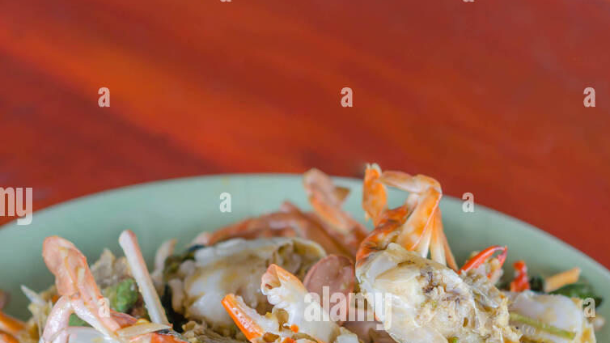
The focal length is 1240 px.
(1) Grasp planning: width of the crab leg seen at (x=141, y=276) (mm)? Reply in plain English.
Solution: The physical width of the crab leg seen at (x=141, y=276) comes out to 6 millimetres.
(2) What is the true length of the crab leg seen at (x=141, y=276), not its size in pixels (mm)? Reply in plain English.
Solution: Tip to tip, the crab leg seen at (x=141, y=276) measures about 37 millimetres.
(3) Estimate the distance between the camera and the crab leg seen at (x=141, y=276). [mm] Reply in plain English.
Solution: Relative to the camera, the crab leg seen at (x=141, y=276) sits at a depth of 448 millimetres.
